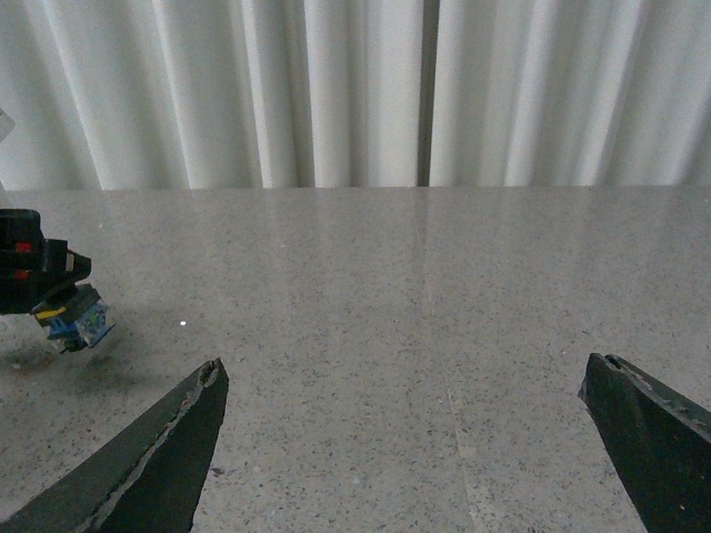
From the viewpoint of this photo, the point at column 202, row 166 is 673 mm away.
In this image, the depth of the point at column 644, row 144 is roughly 656 mm.
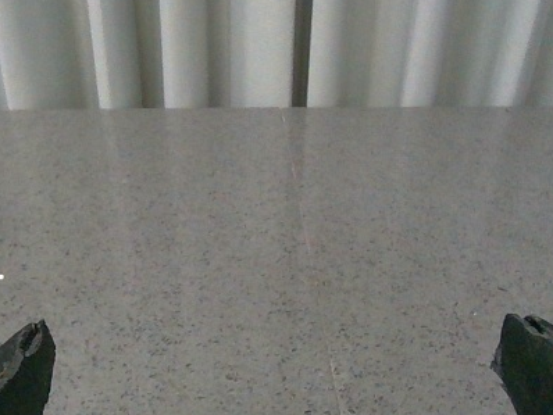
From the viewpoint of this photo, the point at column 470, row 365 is 320 mm away.
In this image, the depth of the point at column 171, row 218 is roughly 438 mm.
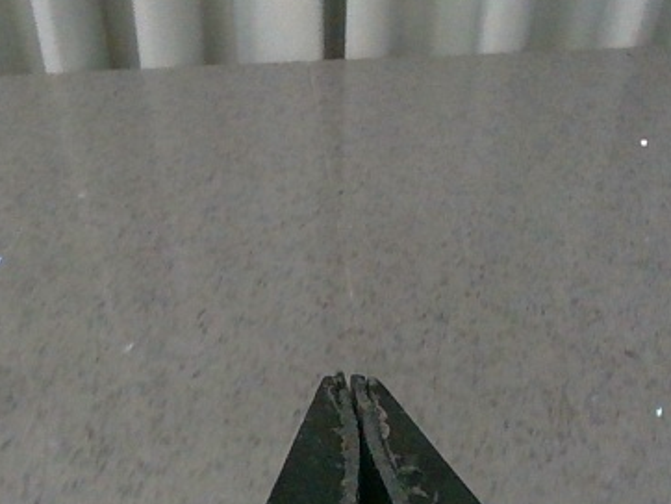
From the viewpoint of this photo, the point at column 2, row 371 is 321 mm away.
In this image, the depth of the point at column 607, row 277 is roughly 396 mm.
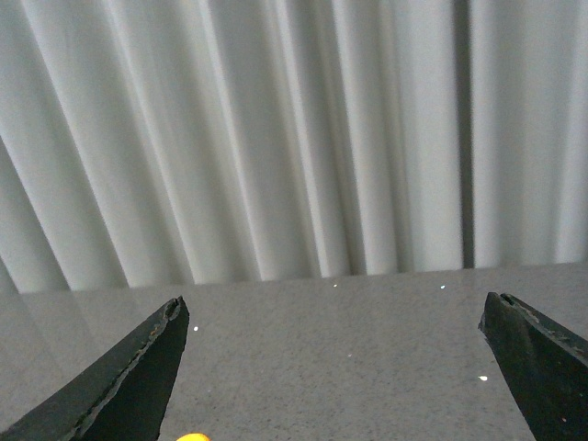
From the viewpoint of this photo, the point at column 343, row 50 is 511 mm away.
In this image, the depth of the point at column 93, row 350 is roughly 534 mm.
